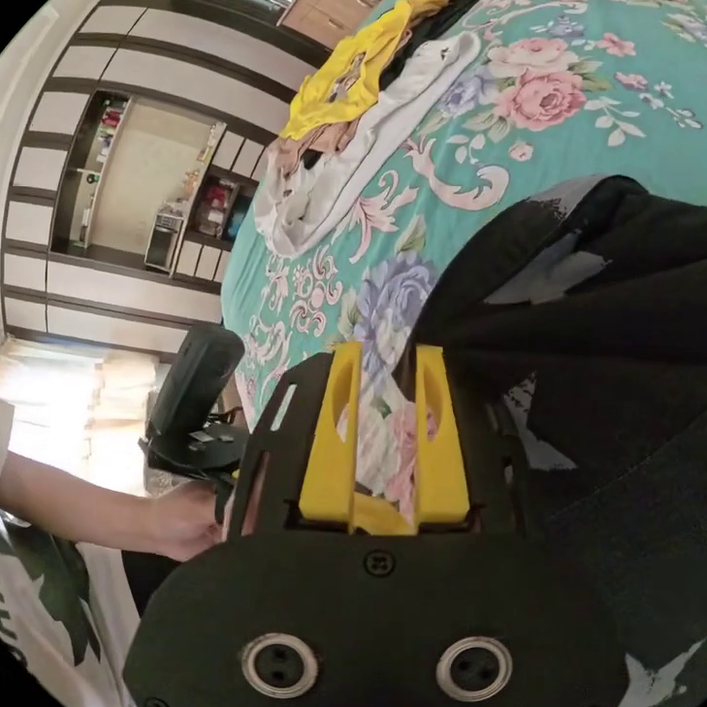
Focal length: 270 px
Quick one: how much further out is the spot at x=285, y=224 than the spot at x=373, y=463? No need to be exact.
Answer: 157 mm
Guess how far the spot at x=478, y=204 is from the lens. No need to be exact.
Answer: 167 mm
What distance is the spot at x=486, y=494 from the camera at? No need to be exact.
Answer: 59 mm
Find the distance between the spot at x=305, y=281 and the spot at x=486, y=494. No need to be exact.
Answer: 338 mm
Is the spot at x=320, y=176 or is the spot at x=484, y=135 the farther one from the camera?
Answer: the spot at x=320, y=176
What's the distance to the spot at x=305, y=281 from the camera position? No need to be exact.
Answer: 355 mm
